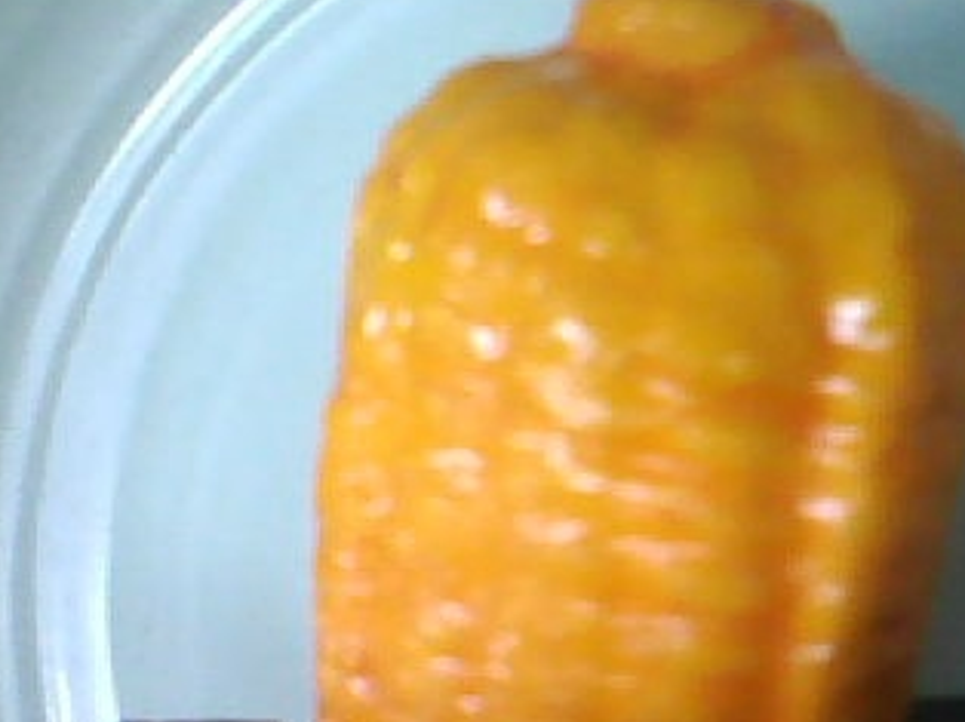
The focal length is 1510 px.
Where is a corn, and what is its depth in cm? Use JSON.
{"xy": [646, 440], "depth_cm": 9.9}
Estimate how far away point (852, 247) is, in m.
0.10
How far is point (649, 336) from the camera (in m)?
0.10
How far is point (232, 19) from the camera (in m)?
0.17
